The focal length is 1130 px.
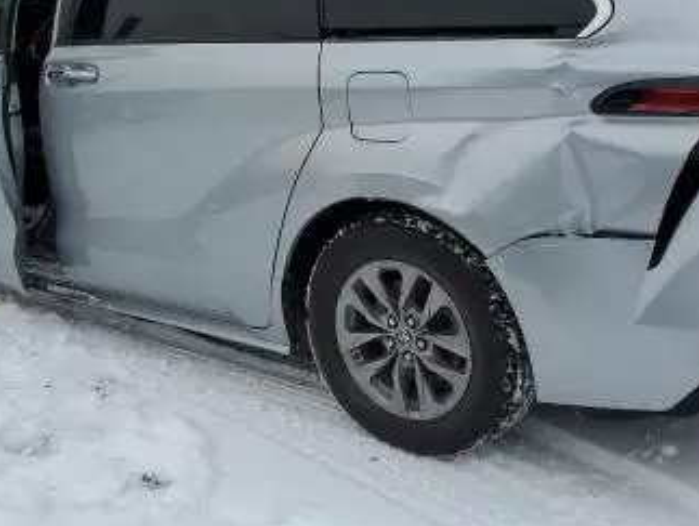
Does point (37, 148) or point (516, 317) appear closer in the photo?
point (516, 317)

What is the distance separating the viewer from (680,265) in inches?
118

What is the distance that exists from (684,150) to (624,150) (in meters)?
0.16

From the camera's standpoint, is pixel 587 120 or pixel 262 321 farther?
pixel 262 321

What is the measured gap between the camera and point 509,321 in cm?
331

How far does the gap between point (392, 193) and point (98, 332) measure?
174 centimetres

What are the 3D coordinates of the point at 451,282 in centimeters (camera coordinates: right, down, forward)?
(30, 6, 334)

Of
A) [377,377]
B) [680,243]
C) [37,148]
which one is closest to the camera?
[680,243]

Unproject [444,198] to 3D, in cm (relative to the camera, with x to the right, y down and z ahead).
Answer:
(28, -19, 327)

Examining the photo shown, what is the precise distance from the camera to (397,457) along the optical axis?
363 centimetres

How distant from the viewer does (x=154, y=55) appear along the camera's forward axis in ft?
13.0

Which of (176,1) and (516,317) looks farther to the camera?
(176,1)

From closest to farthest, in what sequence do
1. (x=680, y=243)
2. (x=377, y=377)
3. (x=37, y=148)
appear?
(x=680, y=243) < (x=377, y=377) < (x=37, y=148)

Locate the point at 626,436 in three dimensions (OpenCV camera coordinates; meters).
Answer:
(0.91, 0.57, 3.76)

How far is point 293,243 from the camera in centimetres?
371

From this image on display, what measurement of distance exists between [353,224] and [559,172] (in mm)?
748

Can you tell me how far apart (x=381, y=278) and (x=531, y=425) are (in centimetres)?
77

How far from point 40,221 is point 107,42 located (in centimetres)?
87

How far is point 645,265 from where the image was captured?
3.02m

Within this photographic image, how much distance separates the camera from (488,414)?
341 centimetres

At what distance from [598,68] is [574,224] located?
1.40ft

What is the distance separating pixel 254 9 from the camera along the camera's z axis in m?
3.74

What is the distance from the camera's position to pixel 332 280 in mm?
3620
